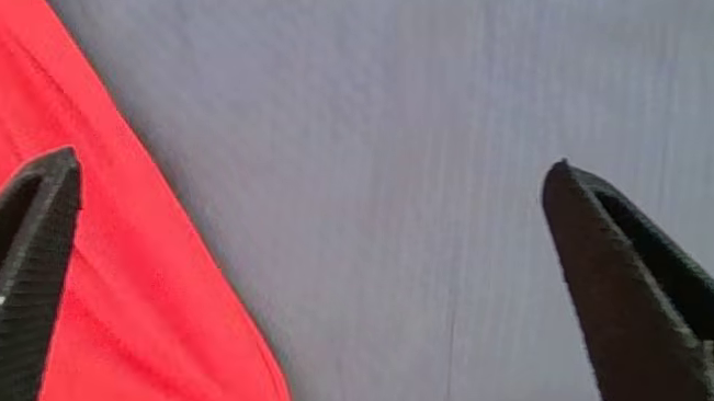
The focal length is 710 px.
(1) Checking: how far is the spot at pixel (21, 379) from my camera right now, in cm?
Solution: The depth is 8.4 cm.
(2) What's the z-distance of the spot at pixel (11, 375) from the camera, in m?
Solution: That's 0.080 m.
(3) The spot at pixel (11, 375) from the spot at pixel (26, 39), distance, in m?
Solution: 0.203 m
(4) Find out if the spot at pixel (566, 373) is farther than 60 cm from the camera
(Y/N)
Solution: N
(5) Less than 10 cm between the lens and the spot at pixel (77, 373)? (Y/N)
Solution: N
